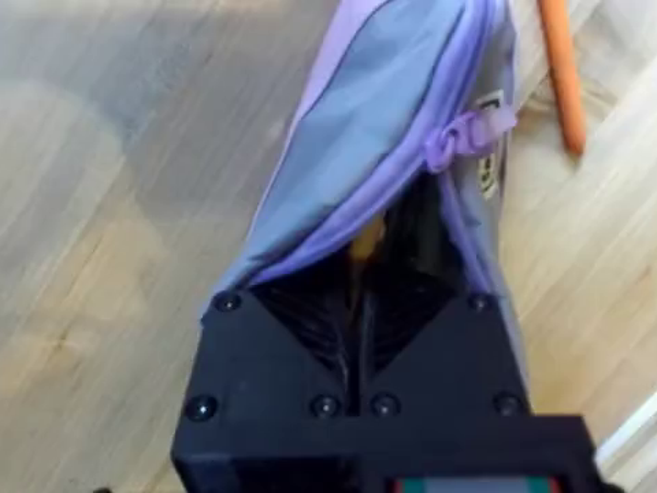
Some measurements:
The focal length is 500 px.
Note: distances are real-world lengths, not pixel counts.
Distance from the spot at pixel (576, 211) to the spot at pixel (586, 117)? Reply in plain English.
Just about 5.2 centimeters.
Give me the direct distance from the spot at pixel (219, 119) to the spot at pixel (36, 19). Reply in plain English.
I get 7.2 centimeters.
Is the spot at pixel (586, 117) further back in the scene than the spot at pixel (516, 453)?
Yes
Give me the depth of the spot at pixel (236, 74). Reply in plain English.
20.8 centimeters, roughly.
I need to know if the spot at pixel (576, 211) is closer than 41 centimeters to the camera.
Yes
